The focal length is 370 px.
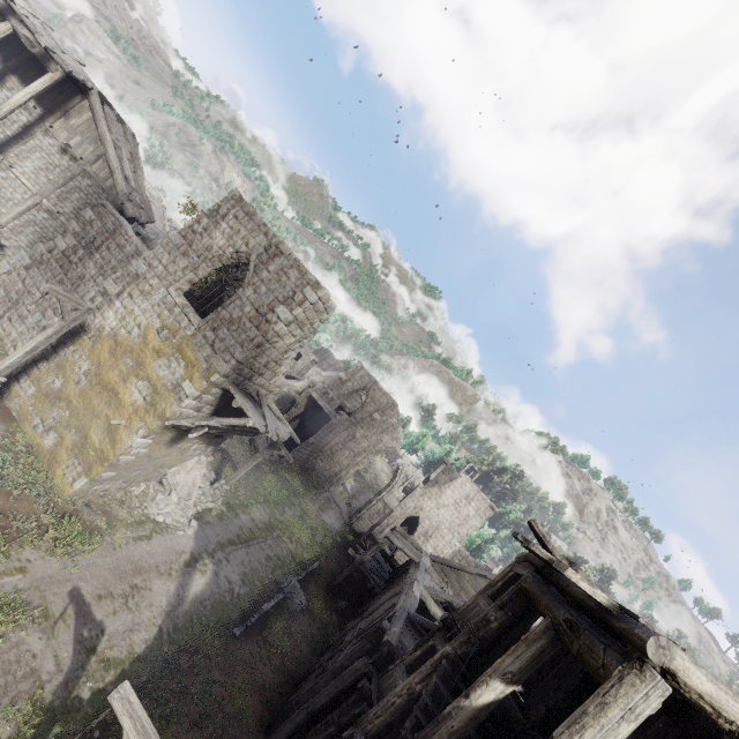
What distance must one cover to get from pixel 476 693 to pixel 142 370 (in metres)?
13.3

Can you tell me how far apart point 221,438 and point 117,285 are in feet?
25.6

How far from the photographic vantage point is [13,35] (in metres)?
18.5

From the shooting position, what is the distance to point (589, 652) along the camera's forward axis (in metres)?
5.07

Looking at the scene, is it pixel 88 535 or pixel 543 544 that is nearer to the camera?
pixel 543 544

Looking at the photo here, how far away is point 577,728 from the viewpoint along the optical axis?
4.29 metres

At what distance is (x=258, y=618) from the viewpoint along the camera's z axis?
1579 centimetres

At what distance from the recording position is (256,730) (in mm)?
12133

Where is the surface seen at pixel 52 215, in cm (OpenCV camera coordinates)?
(-1749, -851, 2039)

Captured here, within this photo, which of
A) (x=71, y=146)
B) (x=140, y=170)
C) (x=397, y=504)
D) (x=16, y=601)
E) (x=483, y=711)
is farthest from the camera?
(x=397, y=504)

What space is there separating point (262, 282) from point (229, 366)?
3.36 metres

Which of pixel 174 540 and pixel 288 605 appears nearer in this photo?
pixel 174 540

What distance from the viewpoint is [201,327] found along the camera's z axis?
44.2 ft

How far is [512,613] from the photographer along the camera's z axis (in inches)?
328

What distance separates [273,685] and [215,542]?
6.08 metres

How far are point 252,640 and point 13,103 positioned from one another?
86.6 feet

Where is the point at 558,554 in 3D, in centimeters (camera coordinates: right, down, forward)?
(388, 380, 759)

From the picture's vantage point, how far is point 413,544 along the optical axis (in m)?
26.3

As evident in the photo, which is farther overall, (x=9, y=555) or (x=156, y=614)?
(x=156, y=614)

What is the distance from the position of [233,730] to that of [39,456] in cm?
1088

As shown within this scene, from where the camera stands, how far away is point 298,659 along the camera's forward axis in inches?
634

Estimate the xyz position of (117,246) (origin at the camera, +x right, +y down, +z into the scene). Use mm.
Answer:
(-11000, -5361, 16109)

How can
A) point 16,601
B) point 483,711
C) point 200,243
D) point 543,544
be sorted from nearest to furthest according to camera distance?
point 483,711, point 543,544, point 16,601, point 200,243
